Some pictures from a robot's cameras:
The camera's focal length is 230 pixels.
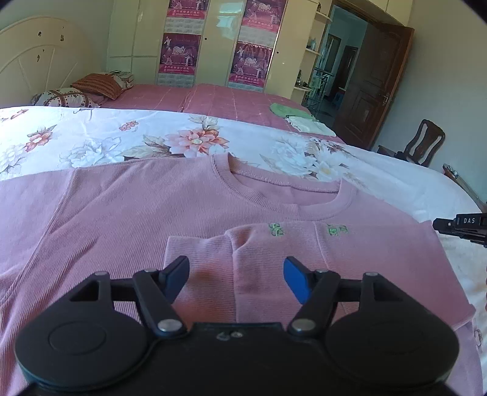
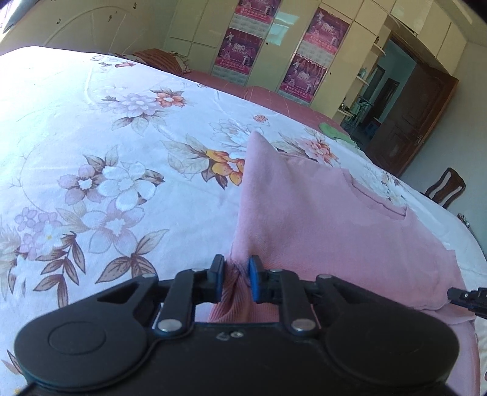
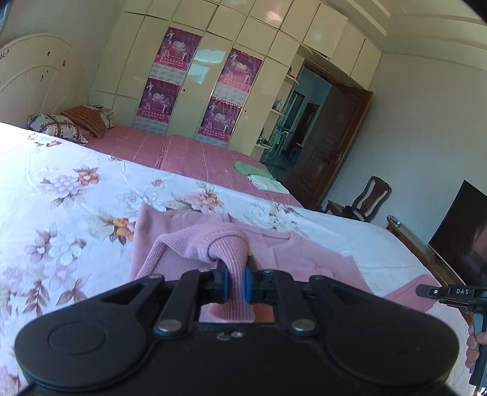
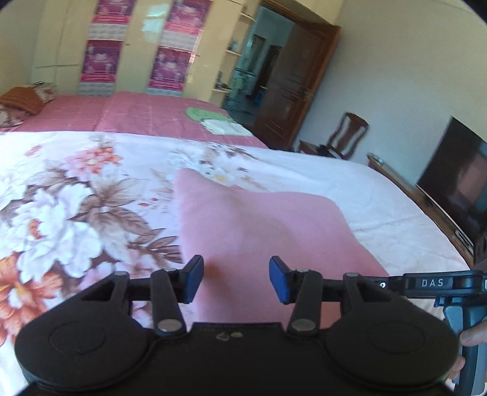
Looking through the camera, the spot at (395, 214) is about 0.50 meters away.
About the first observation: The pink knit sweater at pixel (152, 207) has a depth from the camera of 0.20 meters.
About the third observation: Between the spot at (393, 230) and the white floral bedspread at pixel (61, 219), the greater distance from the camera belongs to the spot at (393, 230).
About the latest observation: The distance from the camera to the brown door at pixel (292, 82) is 2.76 meters.
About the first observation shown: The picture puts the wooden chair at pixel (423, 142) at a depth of 1.73 meters.
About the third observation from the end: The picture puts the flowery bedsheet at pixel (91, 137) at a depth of 0.20 meters.
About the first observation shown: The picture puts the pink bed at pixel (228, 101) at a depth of 1.36 meters.
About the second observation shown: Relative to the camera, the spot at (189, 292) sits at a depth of 0.08 meters.
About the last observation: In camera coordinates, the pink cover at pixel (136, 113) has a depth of 1.16 meters.
